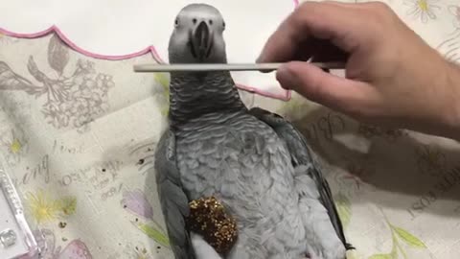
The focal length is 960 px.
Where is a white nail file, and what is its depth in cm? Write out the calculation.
Position in the image: (224, 66)
Endpoints: (134, 68), (343, 64)
Apparent span = sqrt((343 - 134)^2 + (68 - 64)^2) = 209 px
Real span ≈ 16.5 cm
Distance = focal length * real span / apparent span = 960 * 16.5 / 209 = 75.8 cm
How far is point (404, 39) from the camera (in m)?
0.763
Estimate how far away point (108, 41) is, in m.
0.906
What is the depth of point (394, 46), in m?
0.756
